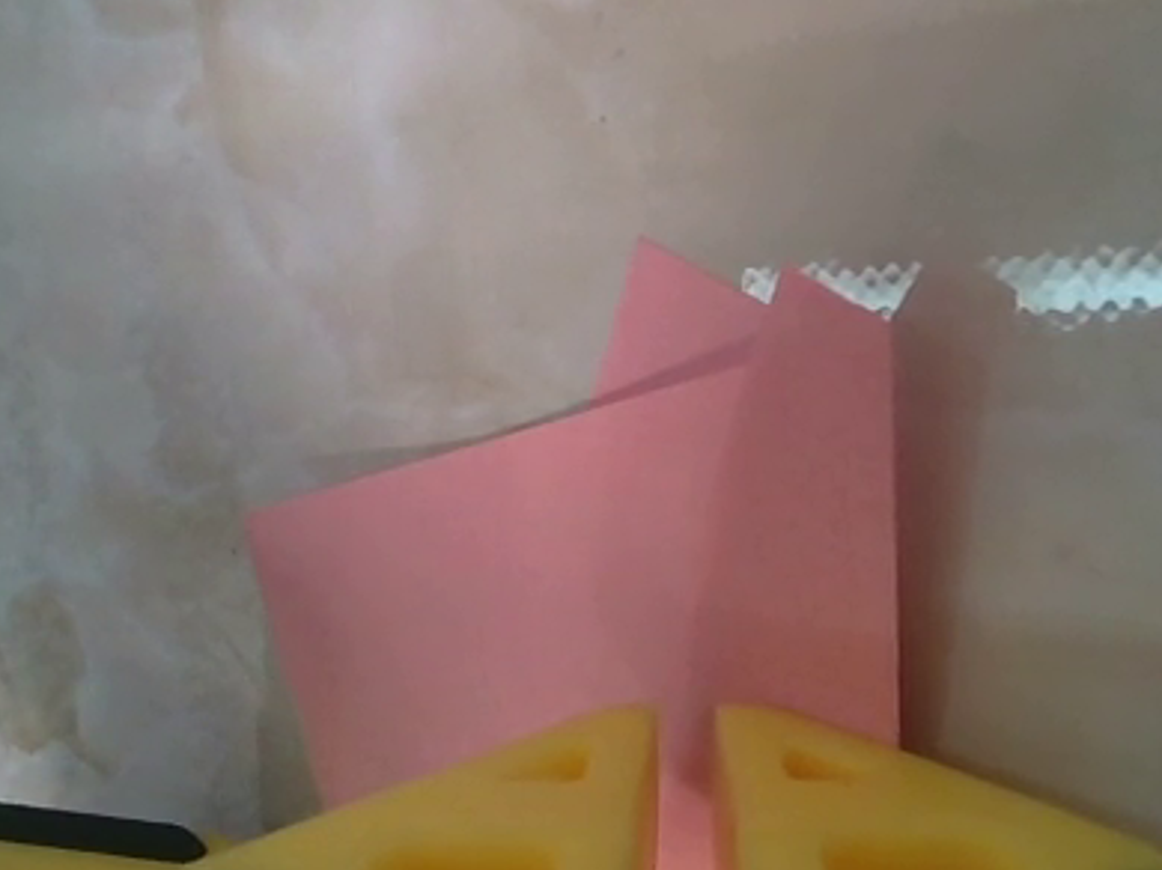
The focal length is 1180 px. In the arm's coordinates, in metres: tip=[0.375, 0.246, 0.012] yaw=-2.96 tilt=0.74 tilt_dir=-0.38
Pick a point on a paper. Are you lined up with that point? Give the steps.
Paper: at (567, 573)
Spot straight below the gripper: (704, 753)
Error right in the picture ≈ -0.015 m
Error up in the picture ≈ 0.012 m
Picture right, in the arm's axes = (cos(yaw), sin(yaw)) = (cos(-2.96), sin(-2.96)) = (-0.984, -0.181)
Picture up, in the arm's axes = (-sin(yaw), cos(yaw)) = (0.181, -0.984)
Move = error right × picture right + error up × picture up = -0.015 × (-0.984, -0.181) + 0.012 × (0.181, -0.984) = (0.017, -0.009) m
Target = tip + move = (0.375, 0.246) + (0.017, -0.009) = (0.392, 0.237) m
Length of the move = √(0.017² + (-0.009)²) = 0.019 m
Lined up (within 0.02 m)? 0.019 < 0.02, so yes
